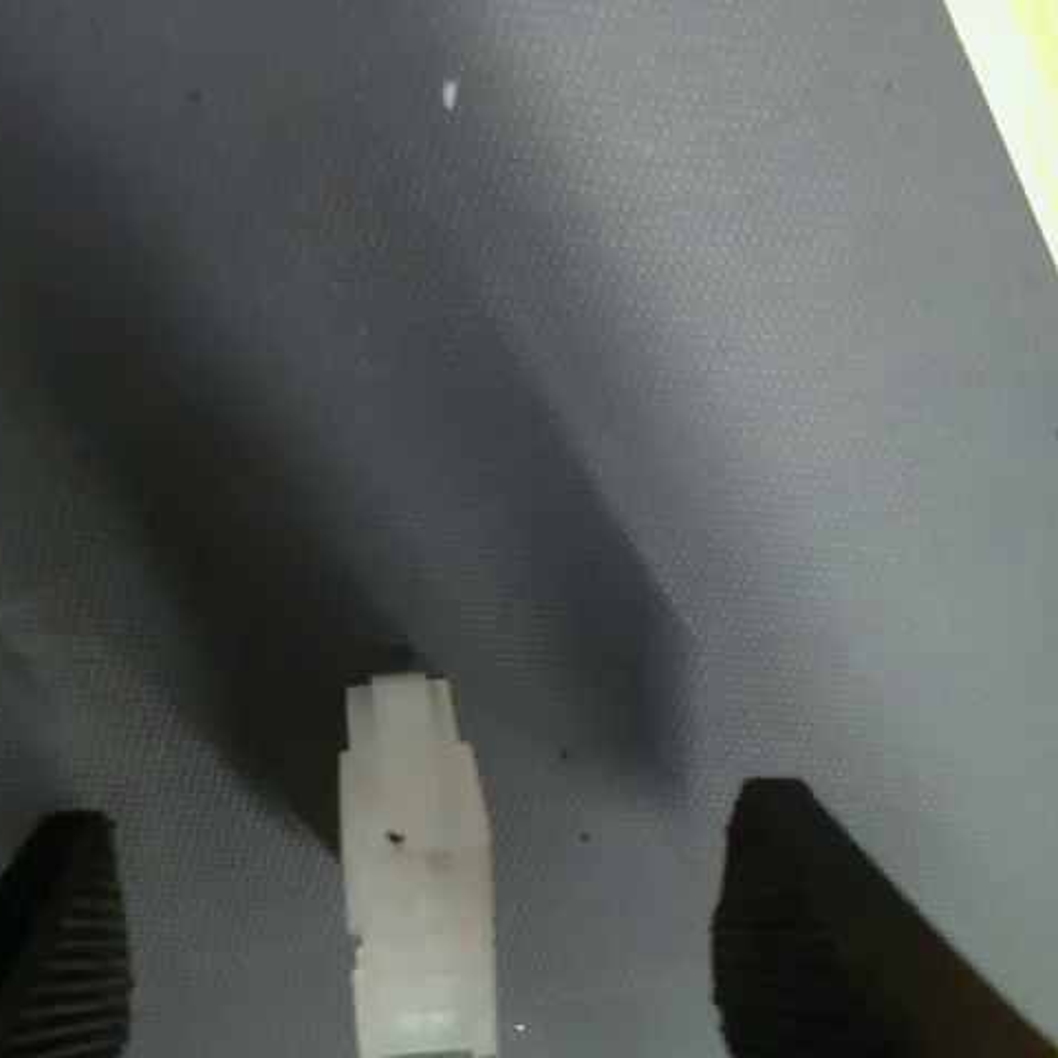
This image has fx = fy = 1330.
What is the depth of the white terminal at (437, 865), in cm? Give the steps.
True span ≈ 1.2 cm
Opposite edges: (345, 870), (490, 863)
Span in the image = √((490 − 345)² + (870 − 863)²) = 145 px
Depth = focal length × true span / span in the image = 1330 × 1.2 / 145 = 11.0 cm
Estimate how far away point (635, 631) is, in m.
0.129
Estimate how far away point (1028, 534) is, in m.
0.127
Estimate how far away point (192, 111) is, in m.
0.108
